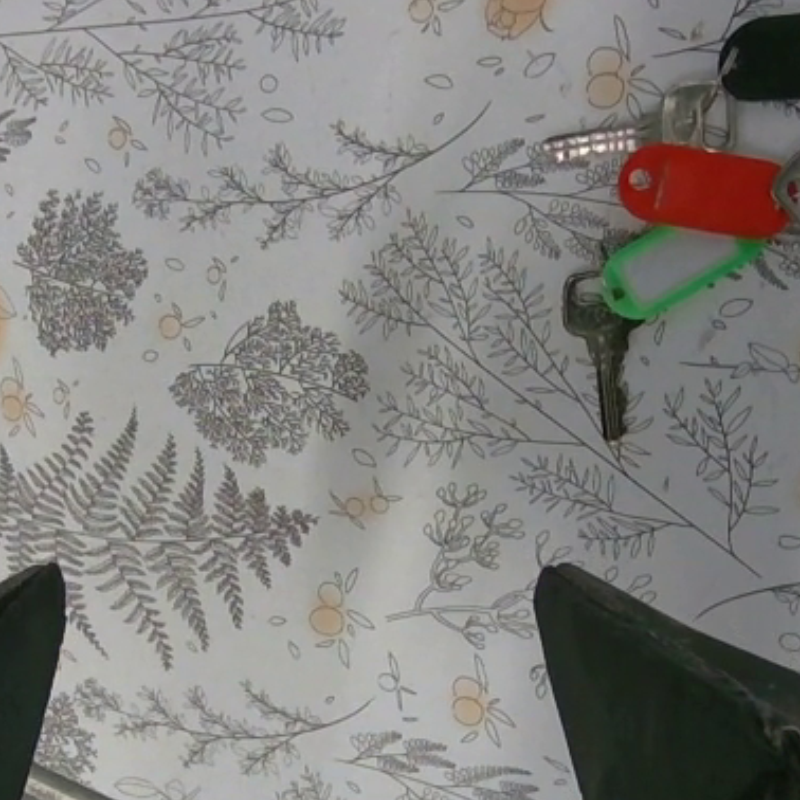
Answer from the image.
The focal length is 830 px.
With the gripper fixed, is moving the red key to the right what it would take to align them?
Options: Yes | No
No
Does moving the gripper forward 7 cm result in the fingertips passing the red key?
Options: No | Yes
No
